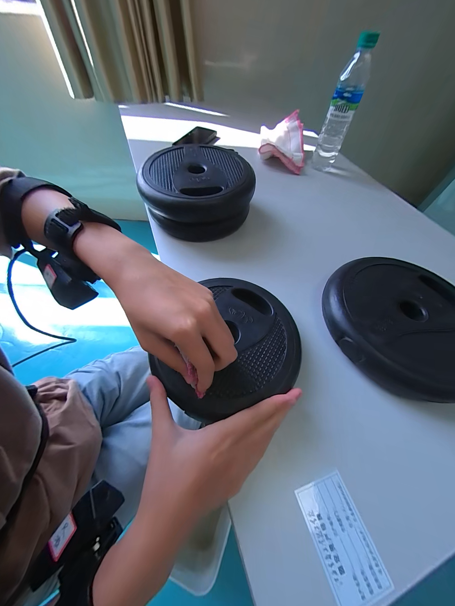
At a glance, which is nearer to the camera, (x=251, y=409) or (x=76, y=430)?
(x=251, y=409)

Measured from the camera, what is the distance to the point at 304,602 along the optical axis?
0.160 meters

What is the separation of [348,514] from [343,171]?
0.695 meters

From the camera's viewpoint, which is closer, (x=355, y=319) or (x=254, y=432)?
(x=254, y=432)

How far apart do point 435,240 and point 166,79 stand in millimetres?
1169

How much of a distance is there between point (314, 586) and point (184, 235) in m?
0.435

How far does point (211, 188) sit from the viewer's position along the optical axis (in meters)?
0.333

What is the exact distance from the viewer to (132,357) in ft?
1.665

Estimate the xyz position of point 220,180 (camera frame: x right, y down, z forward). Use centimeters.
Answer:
(-1.2, -20.6, 34.5)

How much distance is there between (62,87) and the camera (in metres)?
0.863

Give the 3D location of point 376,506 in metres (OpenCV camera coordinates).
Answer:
(0.142, 0.194, 0.196)

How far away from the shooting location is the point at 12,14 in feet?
2.503

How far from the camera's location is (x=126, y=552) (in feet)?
0.478

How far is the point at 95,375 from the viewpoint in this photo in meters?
0.441

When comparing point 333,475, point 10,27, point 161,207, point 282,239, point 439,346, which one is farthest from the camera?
point 10,27

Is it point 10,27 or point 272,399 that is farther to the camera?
point 10,27

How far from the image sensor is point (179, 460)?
17.0cm

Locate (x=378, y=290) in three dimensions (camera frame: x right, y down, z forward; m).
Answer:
(0.208, -0.017, 0.283)

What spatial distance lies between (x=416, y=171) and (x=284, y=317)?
188.5 centimetres

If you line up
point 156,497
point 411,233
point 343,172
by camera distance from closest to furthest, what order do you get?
point 156,497, point 411,233, point 343,172

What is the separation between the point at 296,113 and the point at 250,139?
0.185m

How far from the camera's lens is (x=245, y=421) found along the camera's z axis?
0.610 ft

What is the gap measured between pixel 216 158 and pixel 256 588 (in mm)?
548
